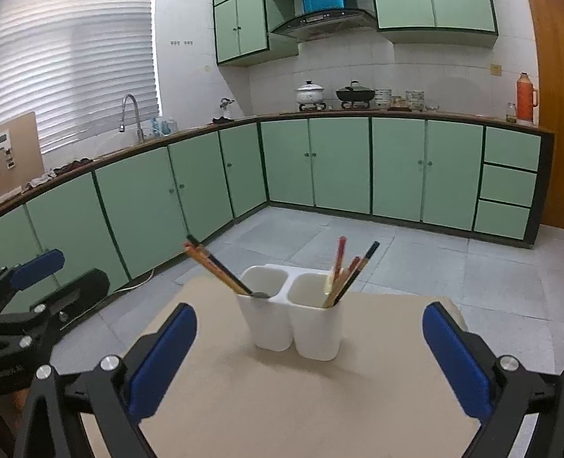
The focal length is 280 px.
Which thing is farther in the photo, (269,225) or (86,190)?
(269,225)

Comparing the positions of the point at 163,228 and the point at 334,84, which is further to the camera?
the point at 334,84

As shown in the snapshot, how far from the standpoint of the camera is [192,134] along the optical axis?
163.9cm

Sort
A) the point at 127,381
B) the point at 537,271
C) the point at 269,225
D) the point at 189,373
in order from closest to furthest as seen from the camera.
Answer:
the point at 127,381 < the point at 189,373 < the point at 537,271 < the point at 269,225

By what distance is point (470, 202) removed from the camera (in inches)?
55.06

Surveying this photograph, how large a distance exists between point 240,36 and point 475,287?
252.4 centimetres

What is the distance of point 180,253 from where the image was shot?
171.0cm

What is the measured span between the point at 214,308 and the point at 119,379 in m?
0.479

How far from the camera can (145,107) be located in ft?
5.956

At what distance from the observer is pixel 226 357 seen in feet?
1.345

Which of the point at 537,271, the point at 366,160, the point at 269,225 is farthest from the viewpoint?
the point at 269,225

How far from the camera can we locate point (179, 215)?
5.432ft

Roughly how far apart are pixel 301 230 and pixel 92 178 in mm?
1388

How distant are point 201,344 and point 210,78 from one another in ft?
8.016

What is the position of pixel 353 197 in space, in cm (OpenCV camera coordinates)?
(51.1, -22.9, 191.0)

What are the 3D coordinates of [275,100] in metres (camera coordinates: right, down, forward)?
(-0.082, -1.268, 2.523)

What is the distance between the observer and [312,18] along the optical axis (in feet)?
5.040

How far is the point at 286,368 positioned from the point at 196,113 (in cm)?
232.6

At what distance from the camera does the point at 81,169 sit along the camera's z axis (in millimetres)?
1122

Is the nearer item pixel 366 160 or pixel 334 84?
pixel 366 160

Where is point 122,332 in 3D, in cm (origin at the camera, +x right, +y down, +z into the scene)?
(-82.4, 51.5, 115.4)

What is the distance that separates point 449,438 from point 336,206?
6.161ft

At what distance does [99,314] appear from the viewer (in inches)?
50.06
